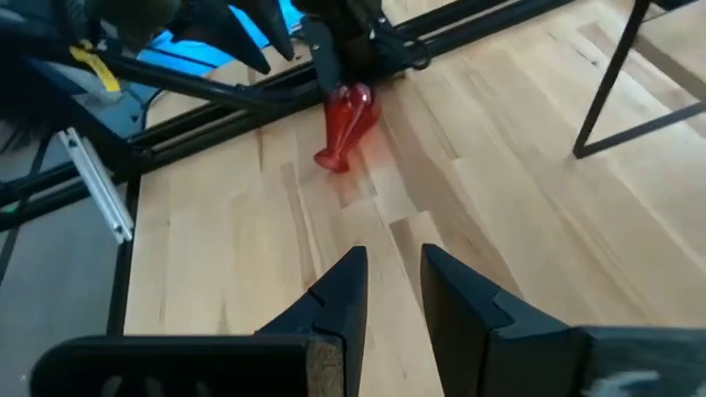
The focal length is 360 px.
what sideways move puts the gripper in line with the red vase at (351,108), in millimetres? Count right as positive.
=> -22
Where does the red vase at (351,108) lie vertically with respect to the gripper's line of approach, according to the wrist camera, in millimetres? Positive means up.
=> 7
How far forward of the tool tip is the red vase at (351,108), along the tool axis, in millimetres?
=> 343
